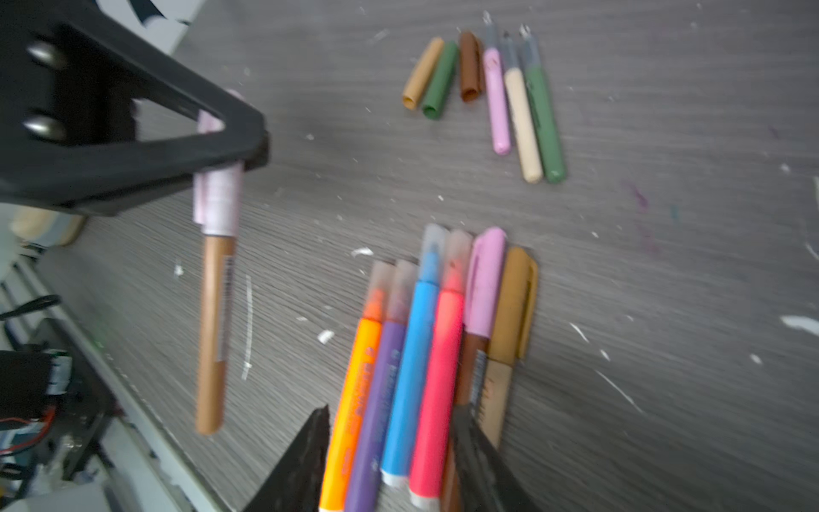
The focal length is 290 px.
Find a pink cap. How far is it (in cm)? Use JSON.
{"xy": [490, 244], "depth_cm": 16.4}
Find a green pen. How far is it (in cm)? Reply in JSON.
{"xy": [550, 148], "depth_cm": 17.3}
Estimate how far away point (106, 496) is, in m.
0.22
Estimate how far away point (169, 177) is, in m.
0.11
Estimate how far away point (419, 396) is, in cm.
15.1
